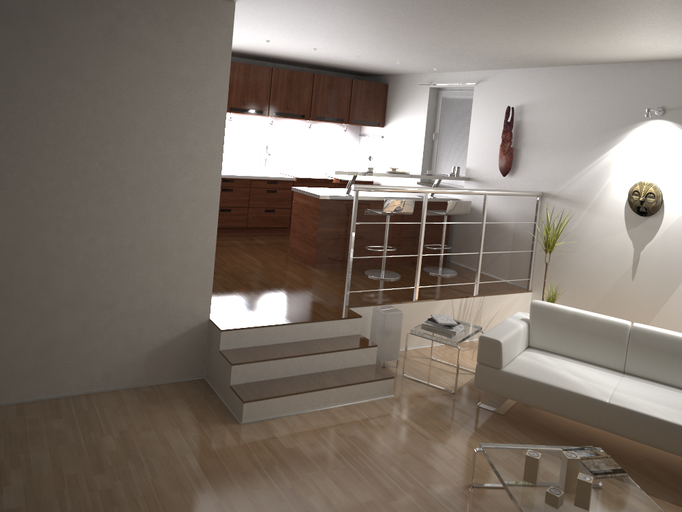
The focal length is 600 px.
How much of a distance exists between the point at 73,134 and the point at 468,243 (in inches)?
187

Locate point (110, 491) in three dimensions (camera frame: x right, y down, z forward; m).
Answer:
(-1.19, 1.19, 3.28)

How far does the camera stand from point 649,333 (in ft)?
14.5

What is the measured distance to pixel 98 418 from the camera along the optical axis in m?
3.96

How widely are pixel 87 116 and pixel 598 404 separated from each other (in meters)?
3.80

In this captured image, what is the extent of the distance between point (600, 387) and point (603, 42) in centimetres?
251

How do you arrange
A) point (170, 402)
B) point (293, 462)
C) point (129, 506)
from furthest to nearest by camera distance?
point (170, 402), point (293, 462), point (129, 506)

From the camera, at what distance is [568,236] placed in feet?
19.6

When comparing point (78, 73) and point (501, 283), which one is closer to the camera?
point (78, 73)

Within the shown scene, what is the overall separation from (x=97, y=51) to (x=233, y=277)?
8.65ft

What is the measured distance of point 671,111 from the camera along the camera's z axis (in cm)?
498

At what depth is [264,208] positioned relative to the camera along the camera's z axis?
7.86 metres

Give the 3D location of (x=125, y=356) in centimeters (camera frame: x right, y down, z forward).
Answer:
(-152, 70, 434)

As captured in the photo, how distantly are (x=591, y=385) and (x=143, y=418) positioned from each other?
295 centimetres

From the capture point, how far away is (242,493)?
11.1ft

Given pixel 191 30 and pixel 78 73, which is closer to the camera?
pixel 78 73

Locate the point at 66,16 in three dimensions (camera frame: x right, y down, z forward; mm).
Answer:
(-1745, -1505, 3595)

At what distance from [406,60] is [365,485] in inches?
181

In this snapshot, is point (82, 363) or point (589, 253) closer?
point (82, 363)

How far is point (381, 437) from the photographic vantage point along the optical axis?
408cm

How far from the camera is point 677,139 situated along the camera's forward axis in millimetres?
4961

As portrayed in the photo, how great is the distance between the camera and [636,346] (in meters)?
4.44

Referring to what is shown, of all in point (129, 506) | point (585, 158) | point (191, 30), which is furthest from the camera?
point (585, 158)
